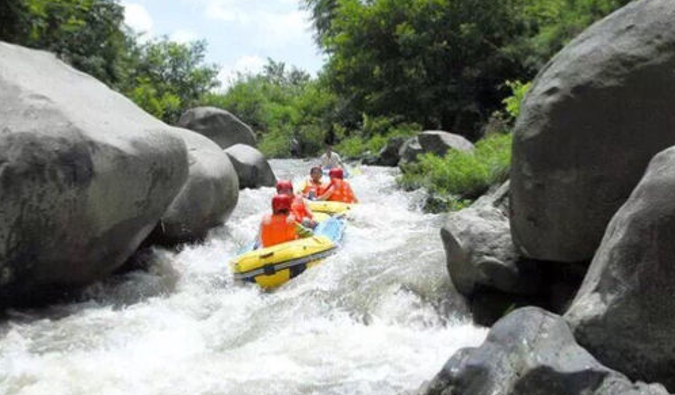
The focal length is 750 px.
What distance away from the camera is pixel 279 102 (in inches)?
1520

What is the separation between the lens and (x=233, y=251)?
1009 centimetres

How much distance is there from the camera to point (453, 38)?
2201 cm

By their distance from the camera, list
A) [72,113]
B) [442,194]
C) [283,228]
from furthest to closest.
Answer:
[442,194] > [283,228] > [72,113]

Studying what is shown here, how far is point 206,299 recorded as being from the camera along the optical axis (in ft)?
25.7

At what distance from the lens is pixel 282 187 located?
33.3ft

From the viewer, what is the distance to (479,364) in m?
3.82

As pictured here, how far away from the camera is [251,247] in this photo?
375 inches

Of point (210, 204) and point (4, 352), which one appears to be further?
point (210, 204)

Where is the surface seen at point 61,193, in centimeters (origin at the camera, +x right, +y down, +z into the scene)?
(-258, -4, 694)

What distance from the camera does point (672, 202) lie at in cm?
404

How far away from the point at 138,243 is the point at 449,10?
15.8 metres

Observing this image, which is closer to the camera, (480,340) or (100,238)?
(480,340)

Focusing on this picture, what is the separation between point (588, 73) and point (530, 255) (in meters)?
1.49

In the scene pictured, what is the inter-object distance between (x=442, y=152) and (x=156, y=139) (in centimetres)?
896

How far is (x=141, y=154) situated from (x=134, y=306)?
1543mm

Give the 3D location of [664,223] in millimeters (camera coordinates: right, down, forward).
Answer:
(1712, 134, 4051)

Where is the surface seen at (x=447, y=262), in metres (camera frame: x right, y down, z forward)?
(0.99, 0.58, 6.85)

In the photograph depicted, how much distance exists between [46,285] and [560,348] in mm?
5378

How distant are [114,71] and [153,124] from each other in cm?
915

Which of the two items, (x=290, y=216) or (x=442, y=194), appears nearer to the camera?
(x=290, y=216)

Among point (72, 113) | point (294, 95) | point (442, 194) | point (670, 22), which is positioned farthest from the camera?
point (294, 95)

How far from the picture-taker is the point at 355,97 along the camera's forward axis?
80.4 ft
